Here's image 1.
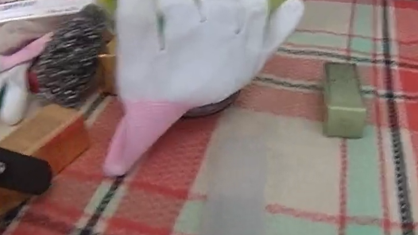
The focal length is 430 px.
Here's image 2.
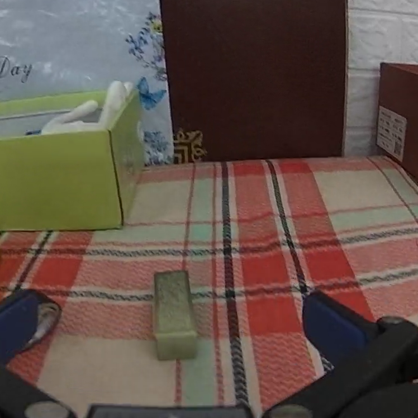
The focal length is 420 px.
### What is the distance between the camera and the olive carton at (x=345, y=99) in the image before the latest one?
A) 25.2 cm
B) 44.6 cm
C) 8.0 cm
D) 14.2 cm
A) 25.2 cm

